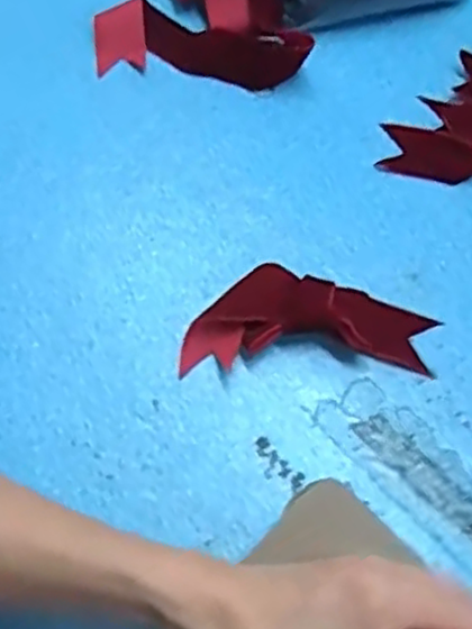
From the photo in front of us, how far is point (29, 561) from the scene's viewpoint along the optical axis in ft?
1.159

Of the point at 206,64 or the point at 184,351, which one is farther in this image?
the point at 206,64

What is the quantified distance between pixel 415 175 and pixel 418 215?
0.033 m

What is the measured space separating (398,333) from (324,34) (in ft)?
0.832

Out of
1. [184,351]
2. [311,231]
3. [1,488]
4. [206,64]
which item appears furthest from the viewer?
[206,64]

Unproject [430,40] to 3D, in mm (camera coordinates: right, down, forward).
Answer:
(152, -214, 609)

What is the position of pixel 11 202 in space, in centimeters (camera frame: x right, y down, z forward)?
(-15.4, -7.7, 52.6)

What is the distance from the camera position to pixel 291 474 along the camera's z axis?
45.8 centimetres

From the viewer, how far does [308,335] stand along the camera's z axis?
1.610 ft

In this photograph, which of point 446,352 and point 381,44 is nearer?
point 446,352

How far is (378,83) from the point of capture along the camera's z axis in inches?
23.27

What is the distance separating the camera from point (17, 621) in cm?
41.1

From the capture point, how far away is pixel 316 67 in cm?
59.4

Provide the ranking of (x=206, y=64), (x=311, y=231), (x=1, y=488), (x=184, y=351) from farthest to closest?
(x=206, y=64) > (x=311, y=231) > (x=184, y=351) > (x=1, y=488)

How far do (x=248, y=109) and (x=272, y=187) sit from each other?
0.068m

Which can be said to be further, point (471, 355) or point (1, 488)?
point (471, 355)

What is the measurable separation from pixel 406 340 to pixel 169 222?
0.554 feet

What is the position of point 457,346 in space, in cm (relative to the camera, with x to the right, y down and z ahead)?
(13.5, 1.8, 50.0)

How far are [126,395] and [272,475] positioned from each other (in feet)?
0.314

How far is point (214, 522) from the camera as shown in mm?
446

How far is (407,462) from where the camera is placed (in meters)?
0.467

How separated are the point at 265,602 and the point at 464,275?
10.52 inches

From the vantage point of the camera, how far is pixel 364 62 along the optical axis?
60.0cm
